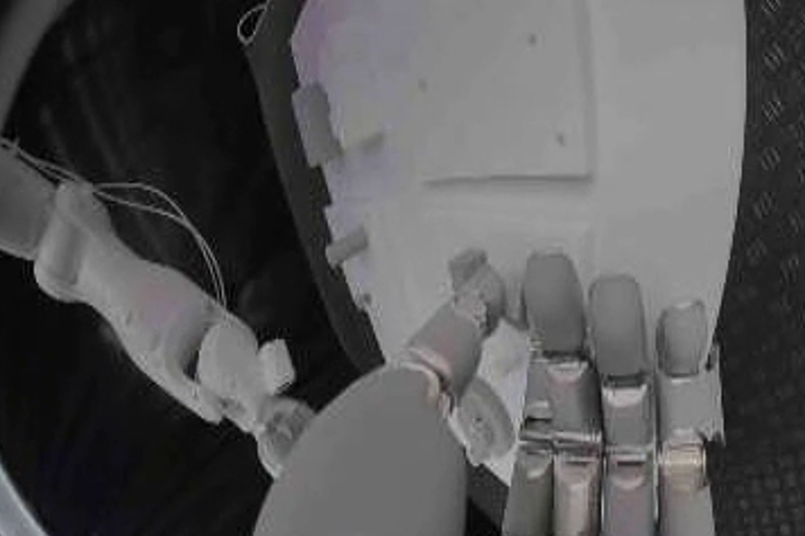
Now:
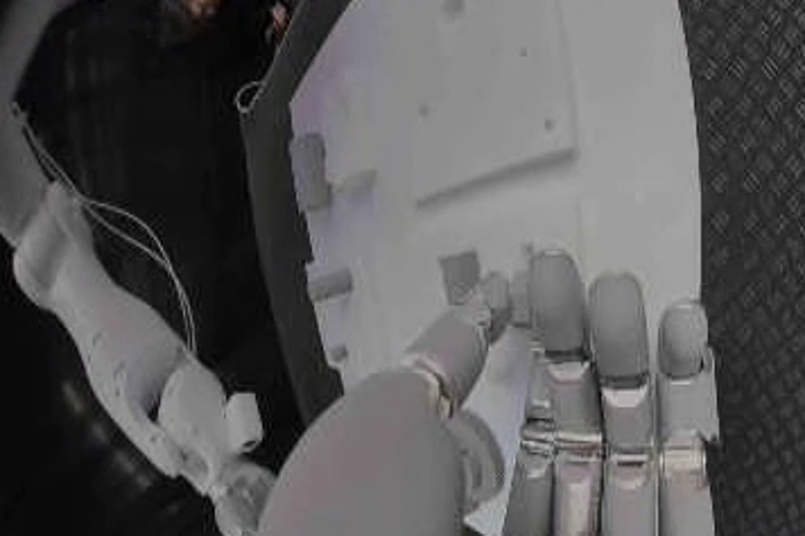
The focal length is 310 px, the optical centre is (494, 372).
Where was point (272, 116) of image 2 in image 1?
[275, 51]
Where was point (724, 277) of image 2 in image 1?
[737, 346]
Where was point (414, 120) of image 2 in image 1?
[415, 95]
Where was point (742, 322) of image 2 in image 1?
[746, 393]
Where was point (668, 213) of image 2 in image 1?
[686, 268]
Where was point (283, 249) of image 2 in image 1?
[303, 185]
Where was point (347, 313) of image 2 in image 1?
[366, 266]
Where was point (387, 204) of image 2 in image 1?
[396, 172]
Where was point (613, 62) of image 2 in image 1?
[643, 68]
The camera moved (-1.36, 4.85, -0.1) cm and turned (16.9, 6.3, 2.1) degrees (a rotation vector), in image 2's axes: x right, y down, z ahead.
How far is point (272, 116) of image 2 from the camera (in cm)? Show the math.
Same point in image 1: (275, 51)
Lens distortion: too large to triangulate
Estimated depth: about 32.5 cm
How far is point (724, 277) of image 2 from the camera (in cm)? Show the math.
Same point in image 1: (737, 346)
Lens distortion: too large to triangulate
Estimated depth: about 10.1 cm
